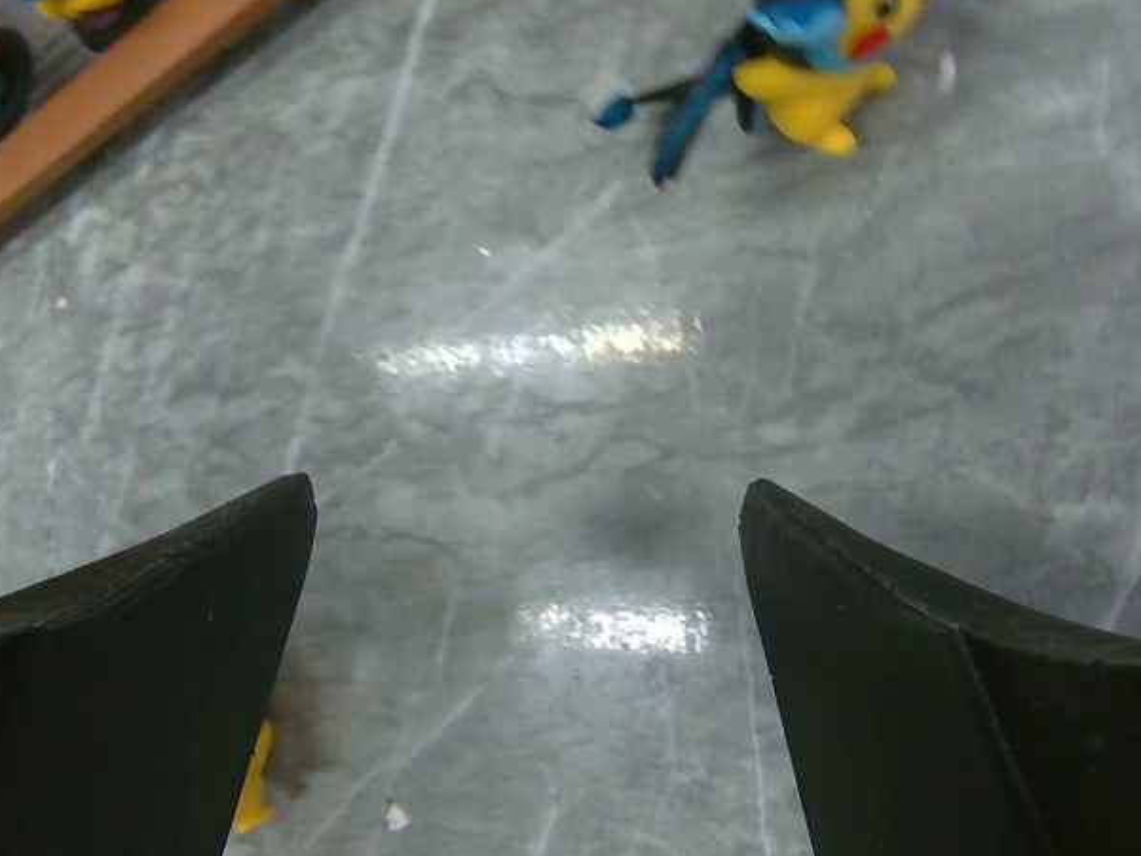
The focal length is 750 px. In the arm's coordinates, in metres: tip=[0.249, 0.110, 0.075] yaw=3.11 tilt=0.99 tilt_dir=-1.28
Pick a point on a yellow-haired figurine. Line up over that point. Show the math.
Yellow-haired figurine: at (802, 61)
Going straight down, the gripper lands at: (631, 479)
Gap right in the picture ≈ 0.051 m
Gap up in the picture ≈ 0.089 m
Picture right, in the arm's axes = (cos(yaw), sin(yaw)) = (cos(3.11), sin(3.11)) = (-1.000, 0.032)
Picture up, in the arm's axes = (-sin(yaw), cos(yaw)) = (-0.032, -1.000)
Move = gap right × picture right + gap up × picture up = 0.051 × (-1.000, 0.032) + 0.089 × (-0.032, -1.000) = (-0.054, -0.087) m
Target = tip + move = (0.249, 0.110) + (-0.054, -0.087) = (0.195, 0.023) m
Distance to move = √((-0.054)² + (-0.087)²) = 0.102 m
Lined up before the move (within 0.02 m)? 0.102 ≥ 0.02, so no
